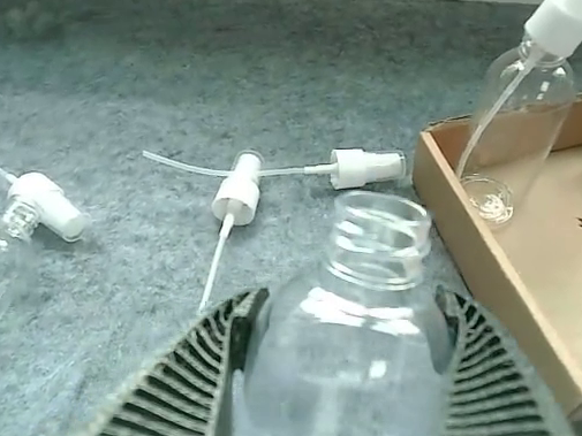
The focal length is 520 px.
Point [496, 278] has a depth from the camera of 9.0 inches.
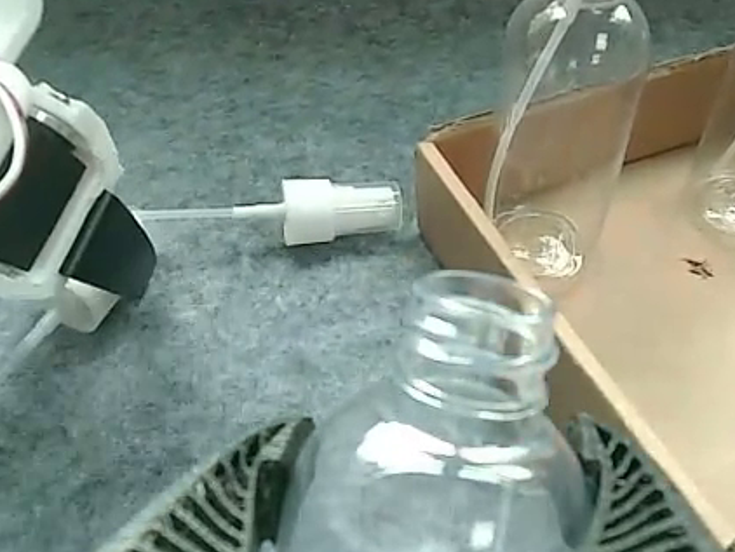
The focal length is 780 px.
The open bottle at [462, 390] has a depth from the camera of 4.1 inches.
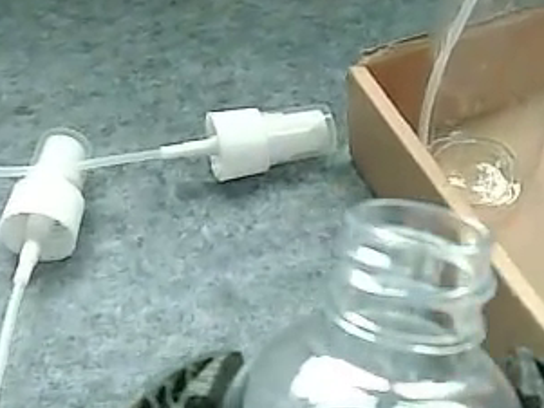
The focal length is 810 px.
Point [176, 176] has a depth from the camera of 11.2 inches.
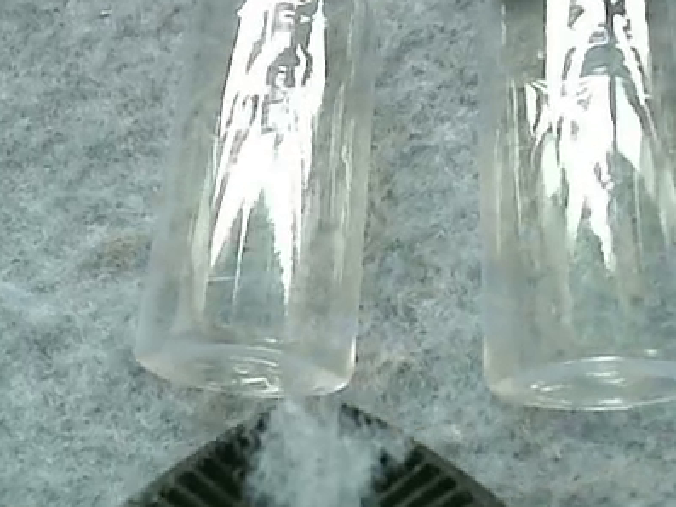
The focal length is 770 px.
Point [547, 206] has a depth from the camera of 5.4 inches.
